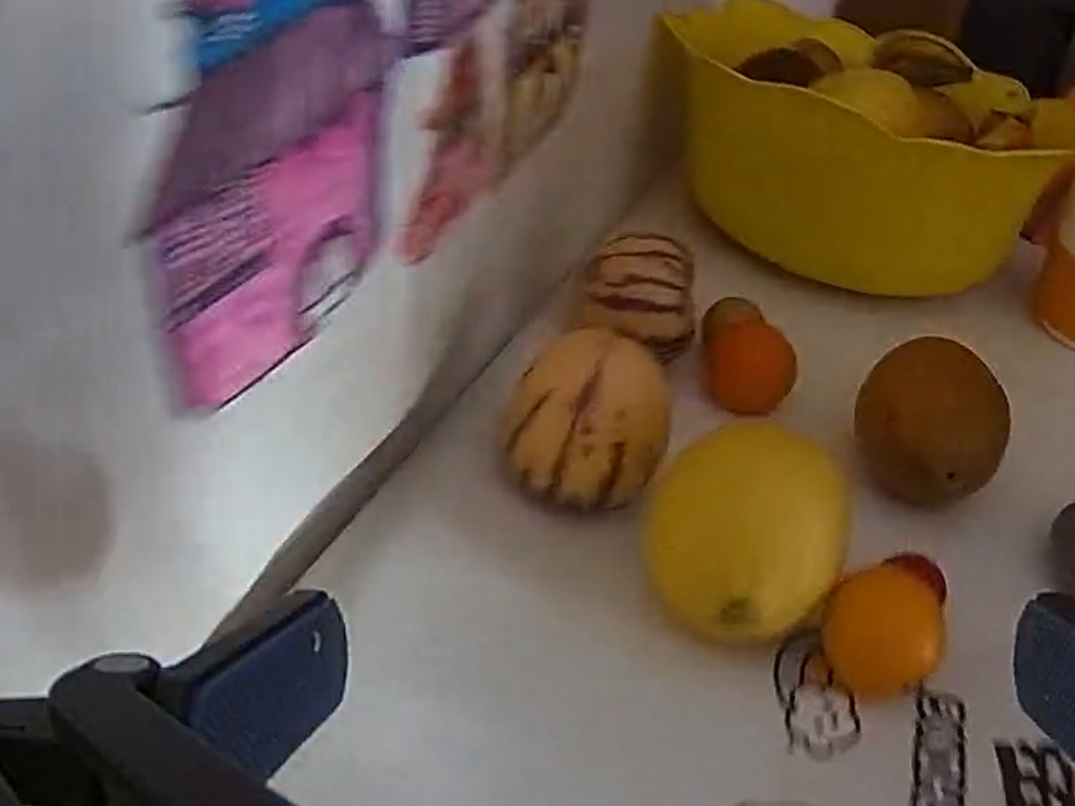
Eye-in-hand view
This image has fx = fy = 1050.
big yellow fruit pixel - 744,535
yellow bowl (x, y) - 863,188
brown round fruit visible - YES
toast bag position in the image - no toast bag visible
